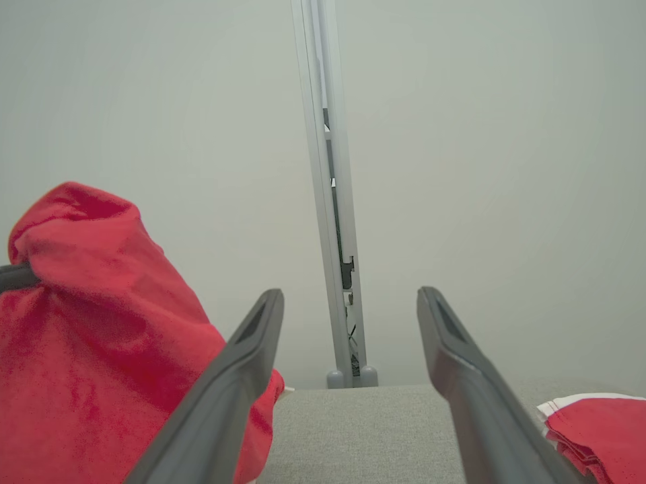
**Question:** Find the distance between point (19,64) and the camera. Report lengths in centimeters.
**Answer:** 68.5 cm

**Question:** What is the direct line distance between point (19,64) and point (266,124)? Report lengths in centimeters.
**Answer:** 52.4 cm

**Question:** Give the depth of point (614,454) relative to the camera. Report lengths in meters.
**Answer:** 0.231 m

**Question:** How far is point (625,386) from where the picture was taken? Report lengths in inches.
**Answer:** 26.0 in

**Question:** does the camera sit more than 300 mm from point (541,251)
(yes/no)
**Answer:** Yes

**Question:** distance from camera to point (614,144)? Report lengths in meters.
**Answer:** 0.582 m

